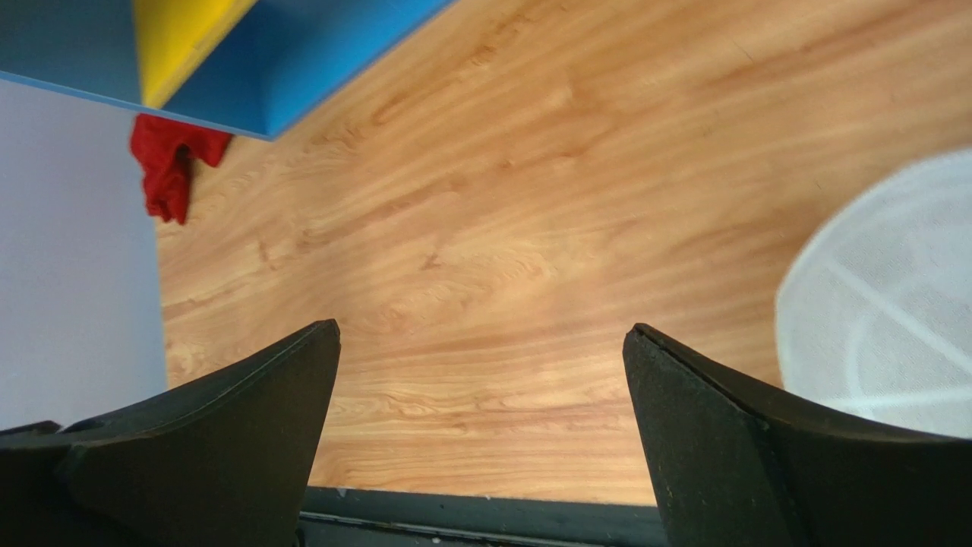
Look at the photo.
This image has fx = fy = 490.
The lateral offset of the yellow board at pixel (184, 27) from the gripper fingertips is 0.262 metres to the left.
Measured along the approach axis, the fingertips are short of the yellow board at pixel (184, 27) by 0.356 metres.
